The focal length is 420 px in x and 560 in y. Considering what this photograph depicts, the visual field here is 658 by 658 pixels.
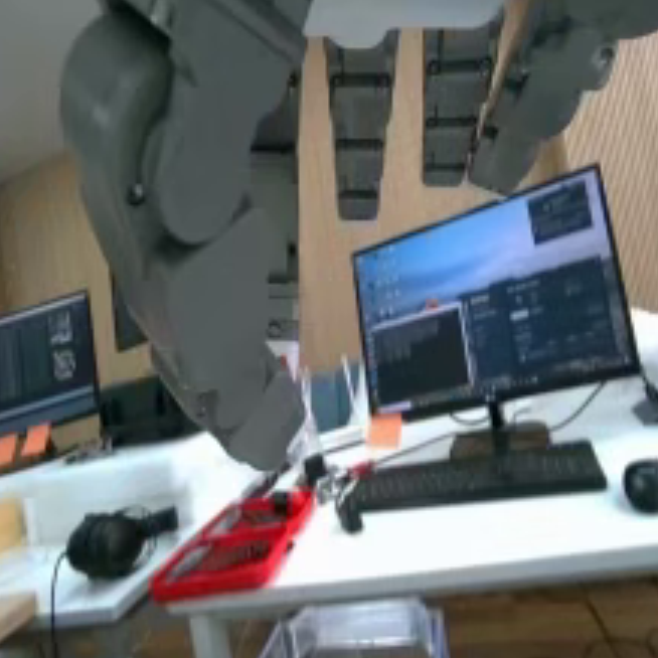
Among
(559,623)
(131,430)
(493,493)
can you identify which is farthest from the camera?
(559,623)

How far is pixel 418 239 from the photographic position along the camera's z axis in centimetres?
97.9

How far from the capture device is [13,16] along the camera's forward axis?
2.470 m

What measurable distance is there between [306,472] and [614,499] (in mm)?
622

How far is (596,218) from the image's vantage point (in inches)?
32.21

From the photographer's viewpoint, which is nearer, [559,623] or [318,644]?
[318,644]

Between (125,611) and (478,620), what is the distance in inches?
57.51

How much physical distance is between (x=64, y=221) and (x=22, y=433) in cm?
241.6

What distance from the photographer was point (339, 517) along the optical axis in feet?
2.522

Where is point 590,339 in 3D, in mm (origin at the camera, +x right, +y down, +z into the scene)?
(517, 16, 807)

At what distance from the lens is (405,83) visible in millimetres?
2657

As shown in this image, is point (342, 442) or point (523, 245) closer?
point (523, 245)

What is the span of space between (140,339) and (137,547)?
0.659m

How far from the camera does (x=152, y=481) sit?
3.187 feet

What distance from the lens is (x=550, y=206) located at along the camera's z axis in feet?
2.811

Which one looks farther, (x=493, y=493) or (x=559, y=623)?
(x=559, y=623)

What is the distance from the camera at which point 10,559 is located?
1.073 m

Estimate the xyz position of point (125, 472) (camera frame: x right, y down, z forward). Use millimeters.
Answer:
(-493, 262, 1001)

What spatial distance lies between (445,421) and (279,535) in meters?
0.619

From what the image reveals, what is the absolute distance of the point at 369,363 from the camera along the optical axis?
3.300ft

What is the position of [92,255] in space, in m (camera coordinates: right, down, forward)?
(-1.887, -0.444, 3.293)

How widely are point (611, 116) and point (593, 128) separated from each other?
9.3 cm

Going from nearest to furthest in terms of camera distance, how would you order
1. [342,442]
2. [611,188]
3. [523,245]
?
1. [523,245]
2. [342,442]
3. [611,188]
